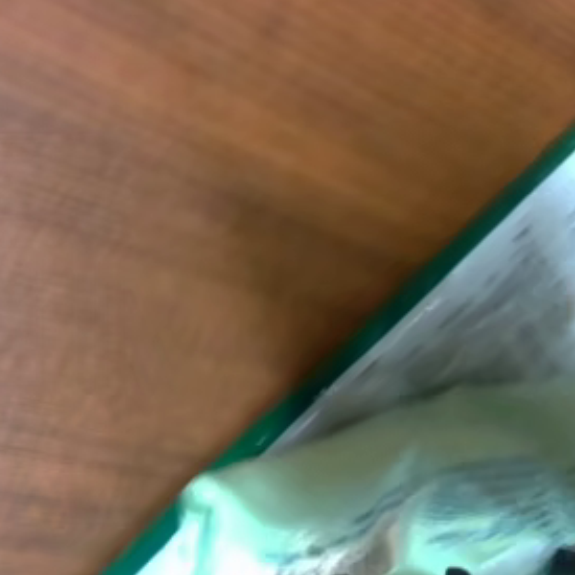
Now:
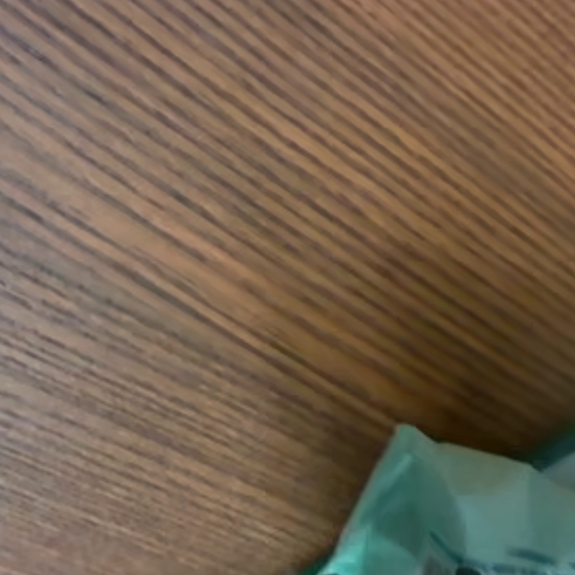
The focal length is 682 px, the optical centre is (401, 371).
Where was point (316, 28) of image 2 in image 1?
out of view
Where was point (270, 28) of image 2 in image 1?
out of view
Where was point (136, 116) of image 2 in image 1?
out of view
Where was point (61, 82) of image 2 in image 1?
out of view
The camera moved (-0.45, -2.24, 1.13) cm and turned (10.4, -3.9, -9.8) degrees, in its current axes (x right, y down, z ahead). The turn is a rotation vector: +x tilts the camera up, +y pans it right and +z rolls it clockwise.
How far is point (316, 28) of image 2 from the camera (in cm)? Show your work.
In image 1: out of view, so can't triangulate
Depth ≈ 11.0 cm
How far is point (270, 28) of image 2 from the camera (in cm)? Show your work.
In image 1: out of view, so can't triangulate
Depth ≈ 10.8 cm
